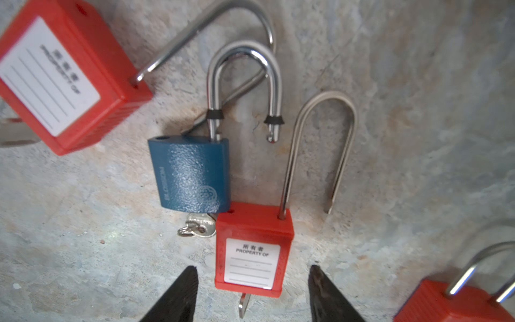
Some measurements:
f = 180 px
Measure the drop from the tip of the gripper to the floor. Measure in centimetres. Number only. 2.4
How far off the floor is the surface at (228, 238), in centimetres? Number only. 1.9
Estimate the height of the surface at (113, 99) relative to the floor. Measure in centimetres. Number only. 1.9
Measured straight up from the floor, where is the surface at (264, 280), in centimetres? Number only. 2.0
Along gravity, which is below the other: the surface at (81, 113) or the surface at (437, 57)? surface at (437, 57)
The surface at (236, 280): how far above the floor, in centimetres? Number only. 1.9
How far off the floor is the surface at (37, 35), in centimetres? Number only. 2.0
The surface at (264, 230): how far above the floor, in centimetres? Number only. 1.8
